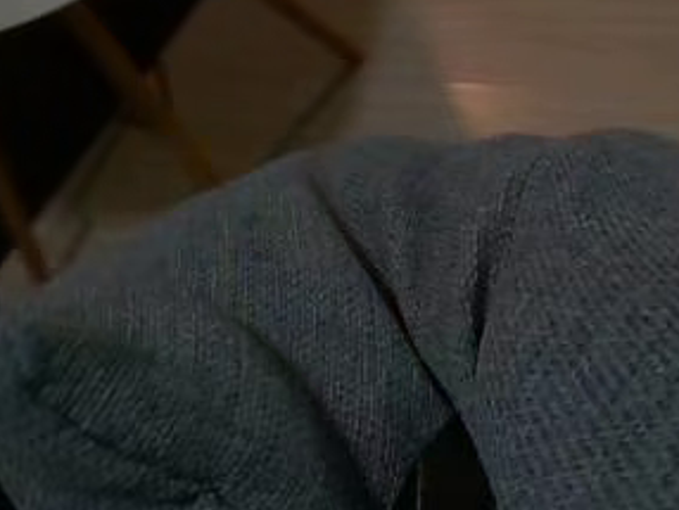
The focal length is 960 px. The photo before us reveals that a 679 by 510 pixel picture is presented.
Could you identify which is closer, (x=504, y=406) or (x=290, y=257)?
(x=504, y=406)

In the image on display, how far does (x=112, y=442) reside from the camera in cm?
8.8

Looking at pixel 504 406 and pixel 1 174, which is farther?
pixel 1 174

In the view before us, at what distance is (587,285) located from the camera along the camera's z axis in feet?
0.253

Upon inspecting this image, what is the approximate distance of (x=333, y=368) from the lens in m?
0.101

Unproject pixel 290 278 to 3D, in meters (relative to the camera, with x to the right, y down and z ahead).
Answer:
(-0.005, 0.003, 0.108)

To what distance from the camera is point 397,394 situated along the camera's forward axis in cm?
9.9

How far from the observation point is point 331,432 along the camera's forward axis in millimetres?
96

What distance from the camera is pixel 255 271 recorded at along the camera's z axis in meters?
0.109

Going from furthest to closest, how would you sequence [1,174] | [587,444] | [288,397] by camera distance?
[1,174]
[288,397]
[587,444]

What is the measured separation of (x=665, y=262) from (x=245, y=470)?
43 mm

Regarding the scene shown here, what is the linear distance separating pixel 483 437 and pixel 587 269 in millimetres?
17

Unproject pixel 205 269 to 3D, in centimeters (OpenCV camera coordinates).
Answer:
(-1.5, 0.2, 11.0)

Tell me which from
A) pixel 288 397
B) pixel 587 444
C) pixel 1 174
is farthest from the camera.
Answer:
pixel 1 174

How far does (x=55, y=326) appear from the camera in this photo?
88mm

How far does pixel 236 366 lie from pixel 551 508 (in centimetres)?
3.8

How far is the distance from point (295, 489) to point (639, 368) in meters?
0.038

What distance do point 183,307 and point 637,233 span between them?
4.6 centimetres

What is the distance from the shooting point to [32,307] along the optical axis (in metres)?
0.093

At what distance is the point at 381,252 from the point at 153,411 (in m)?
0.035

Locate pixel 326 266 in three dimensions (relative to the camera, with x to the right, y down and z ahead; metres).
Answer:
(-0.001, 0.001, 0.109)

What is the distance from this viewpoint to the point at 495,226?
98 millimetres

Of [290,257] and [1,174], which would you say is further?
[1,174]
